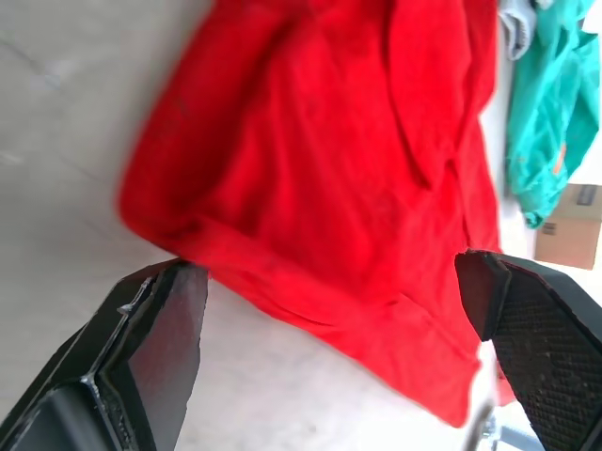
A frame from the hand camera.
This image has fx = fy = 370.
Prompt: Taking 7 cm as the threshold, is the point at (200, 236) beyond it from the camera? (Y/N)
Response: Y

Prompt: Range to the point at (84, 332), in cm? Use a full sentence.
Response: The z-distance from the camera to the point at (84, 332) is 6.1 cm.

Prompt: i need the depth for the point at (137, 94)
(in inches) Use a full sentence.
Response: Measured from the camera, the point at (137, 94) is 3.8 in away.

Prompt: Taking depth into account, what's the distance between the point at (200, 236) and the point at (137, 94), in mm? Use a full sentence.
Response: A string stretched from the point at (200, 236) to the point at (137, 94) would measure 41 mm.

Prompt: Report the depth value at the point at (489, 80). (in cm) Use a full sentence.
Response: From where the picture was taken, the point at (489, 80) is about 26.4 cm away.

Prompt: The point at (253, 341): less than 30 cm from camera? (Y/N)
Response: Y

